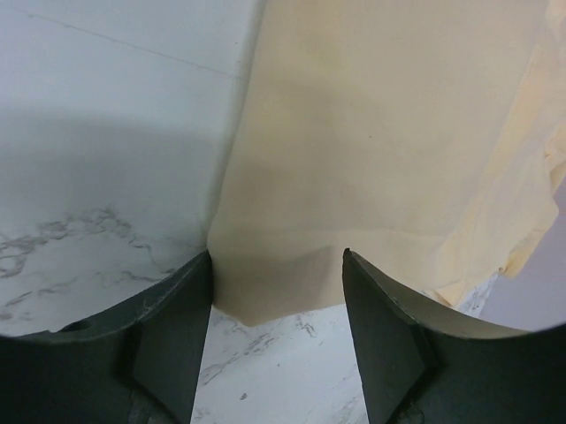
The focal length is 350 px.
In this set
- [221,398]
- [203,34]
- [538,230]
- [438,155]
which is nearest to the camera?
[203,34]

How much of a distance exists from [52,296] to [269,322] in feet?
0.364

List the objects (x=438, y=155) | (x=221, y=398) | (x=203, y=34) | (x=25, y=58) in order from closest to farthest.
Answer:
(x=25, y=58) < (x=203, y=34) < (x=438, y=155) < (x=221, y=398)

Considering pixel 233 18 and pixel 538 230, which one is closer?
pixel 233 18

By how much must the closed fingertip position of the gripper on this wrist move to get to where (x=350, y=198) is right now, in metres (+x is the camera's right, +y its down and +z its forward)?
(0.034, -0.027, 0.010)

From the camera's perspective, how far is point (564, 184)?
0.400 metres

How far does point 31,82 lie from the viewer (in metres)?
0.094

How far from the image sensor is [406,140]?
15.8 centimetres

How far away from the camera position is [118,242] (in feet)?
0.412

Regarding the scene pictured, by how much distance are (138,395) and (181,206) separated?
7.6cm

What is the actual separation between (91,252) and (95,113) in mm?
48

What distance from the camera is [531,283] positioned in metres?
0.423

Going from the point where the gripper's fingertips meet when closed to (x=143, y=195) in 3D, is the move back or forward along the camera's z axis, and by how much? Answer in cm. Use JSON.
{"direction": "back", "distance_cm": 2.4}

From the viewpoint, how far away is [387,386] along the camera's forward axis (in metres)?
0.087

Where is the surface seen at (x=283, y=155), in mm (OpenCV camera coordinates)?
(1, -23, 137)

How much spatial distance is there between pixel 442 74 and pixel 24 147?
0.166 m

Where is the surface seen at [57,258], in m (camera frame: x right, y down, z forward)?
(-0.075, 0.015, 0.115)

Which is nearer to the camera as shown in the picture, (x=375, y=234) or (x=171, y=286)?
(x=171, y=286)

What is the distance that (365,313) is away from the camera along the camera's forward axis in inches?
4.26

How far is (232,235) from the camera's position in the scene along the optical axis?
144 mm

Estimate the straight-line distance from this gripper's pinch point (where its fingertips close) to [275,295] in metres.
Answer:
0.024

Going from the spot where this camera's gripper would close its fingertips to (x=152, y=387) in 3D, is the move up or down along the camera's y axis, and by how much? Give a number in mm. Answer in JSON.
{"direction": "down", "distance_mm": 20}

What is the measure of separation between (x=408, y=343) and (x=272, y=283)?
9.3 centimetres

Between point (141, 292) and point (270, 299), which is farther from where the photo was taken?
point (270, 299)

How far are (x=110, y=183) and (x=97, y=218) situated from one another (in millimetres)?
13

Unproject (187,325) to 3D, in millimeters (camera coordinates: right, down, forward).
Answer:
(-29, 35, 106)

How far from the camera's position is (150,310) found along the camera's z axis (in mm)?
86
